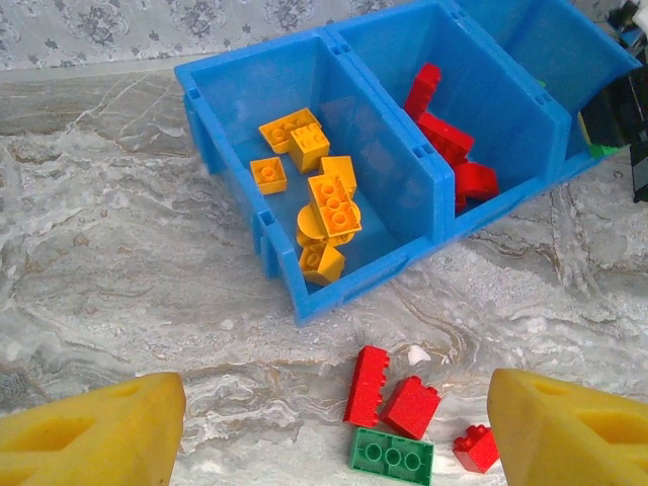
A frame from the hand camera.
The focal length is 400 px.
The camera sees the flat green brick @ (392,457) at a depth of 320 millimeters.
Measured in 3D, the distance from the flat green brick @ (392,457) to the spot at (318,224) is 209 millimeters.
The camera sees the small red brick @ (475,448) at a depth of 316 millimeters.
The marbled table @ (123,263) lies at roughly 377 millimeters from the camera.
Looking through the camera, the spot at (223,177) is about 430 millimeters away.
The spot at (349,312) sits 385 millimeters from the camera.
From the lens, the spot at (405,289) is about 403 millimeters away.
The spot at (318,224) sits 377 millimeters from the camera.
